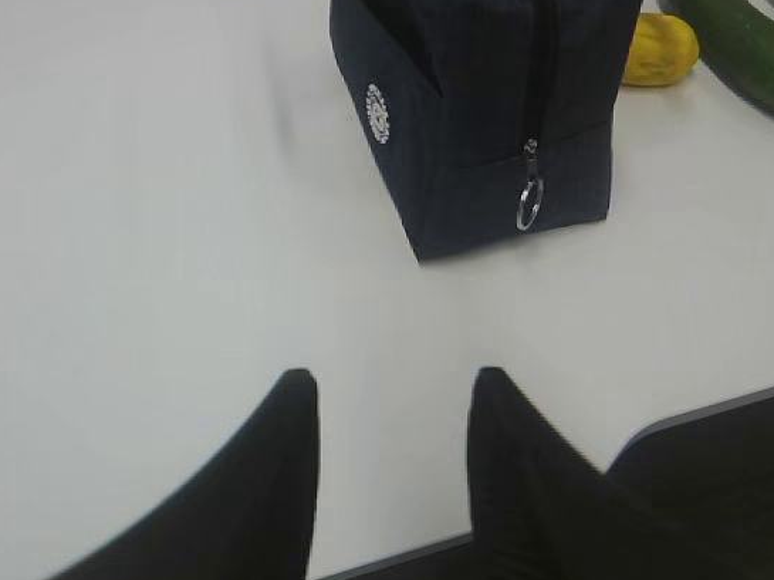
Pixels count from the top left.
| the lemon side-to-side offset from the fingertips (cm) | right: 17.8 |
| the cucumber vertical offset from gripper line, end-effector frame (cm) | up: 2.7 |
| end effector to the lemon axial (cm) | 36.9 |
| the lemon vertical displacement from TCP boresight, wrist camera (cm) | up: 1.9 |
